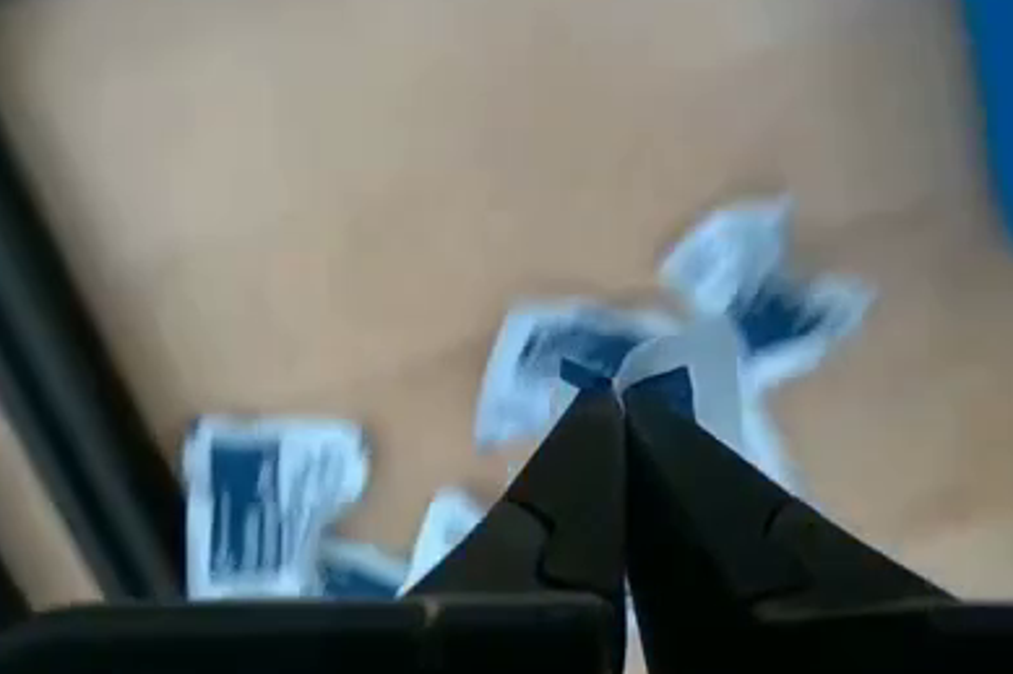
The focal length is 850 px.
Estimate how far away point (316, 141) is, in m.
0.199
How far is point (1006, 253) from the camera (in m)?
0.208
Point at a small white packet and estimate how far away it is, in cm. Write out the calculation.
Position in the image: (272, 469)
Edge pixels: (188, 506), (350, 506)
Apparent size = 350 - 188 = 162 px
Physical size ~ 4.0 cm
Distance = focal length * physical size / apparent size = 850 * 4.0 / 162 = 21.0 cm
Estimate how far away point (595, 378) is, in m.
0.211
